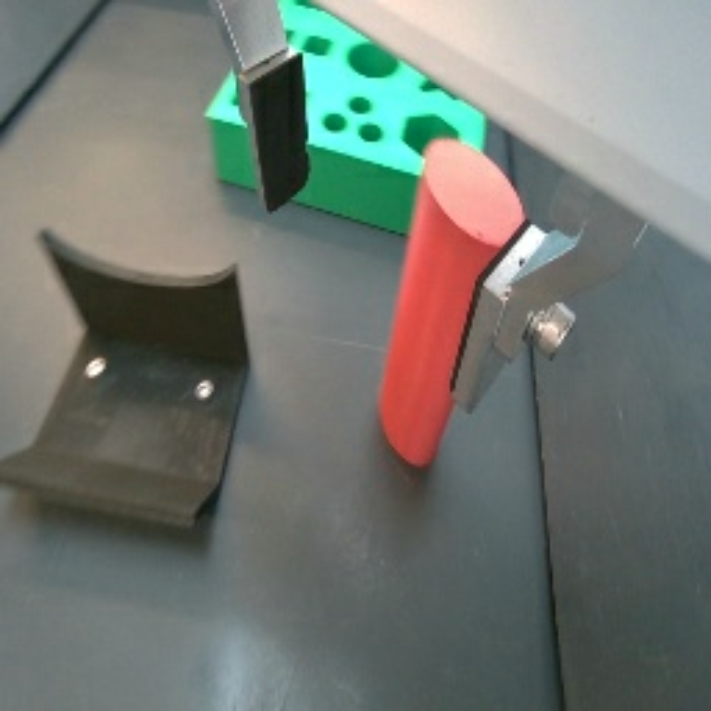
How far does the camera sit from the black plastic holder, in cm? 28.0 centimeters
